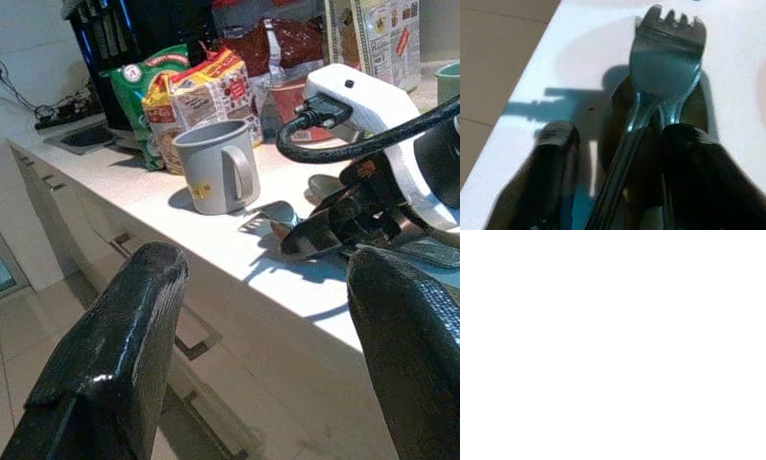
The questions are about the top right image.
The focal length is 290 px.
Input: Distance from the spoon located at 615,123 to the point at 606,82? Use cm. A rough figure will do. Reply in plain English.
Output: They're about 3 cm apart.
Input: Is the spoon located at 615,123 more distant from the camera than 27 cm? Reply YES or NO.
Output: NO
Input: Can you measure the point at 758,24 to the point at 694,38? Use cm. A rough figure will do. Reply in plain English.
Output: Just about 5 cm.
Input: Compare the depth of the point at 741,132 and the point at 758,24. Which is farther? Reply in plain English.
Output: The point at 758,24 is farther.
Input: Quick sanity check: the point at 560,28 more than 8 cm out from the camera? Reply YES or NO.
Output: YES
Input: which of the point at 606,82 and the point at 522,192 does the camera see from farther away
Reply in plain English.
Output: the point at 606,82
